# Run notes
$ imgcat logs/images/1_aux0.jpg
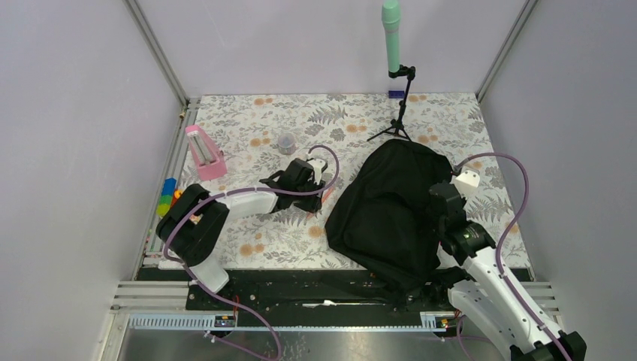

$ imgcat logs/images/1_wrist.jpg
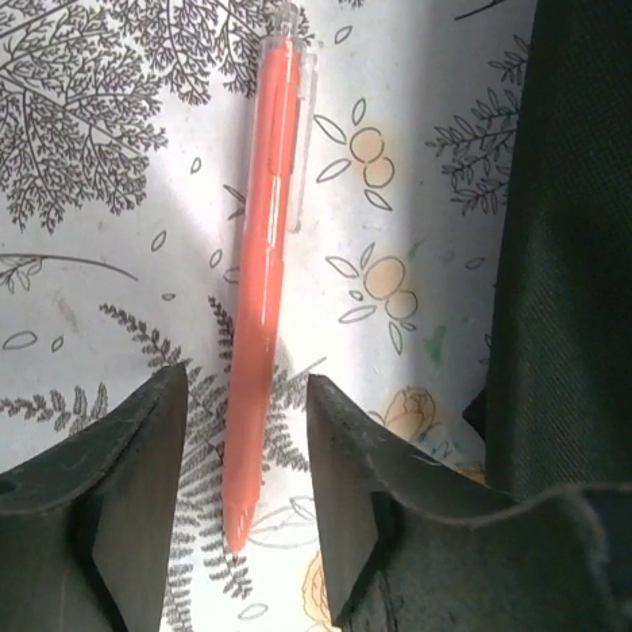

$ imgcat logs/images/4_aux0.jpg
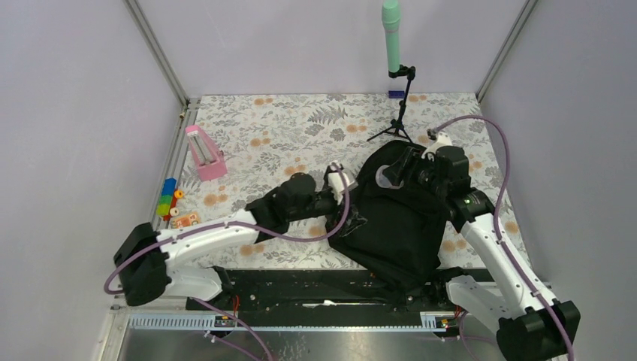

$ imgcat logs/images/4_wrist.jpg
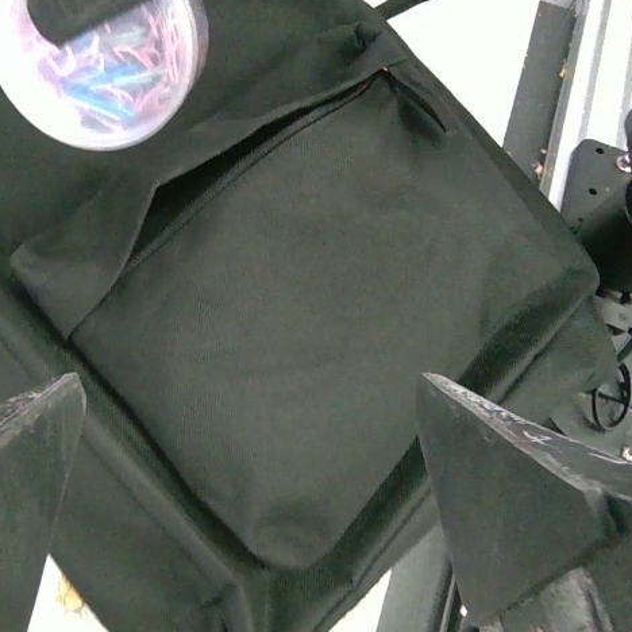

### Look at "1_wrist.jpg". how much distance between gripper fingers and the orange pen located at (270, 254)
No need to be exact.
3 cm.

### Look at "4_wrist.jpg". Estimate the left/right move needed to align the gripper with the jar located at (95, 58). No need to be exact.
Left: 4 cm.

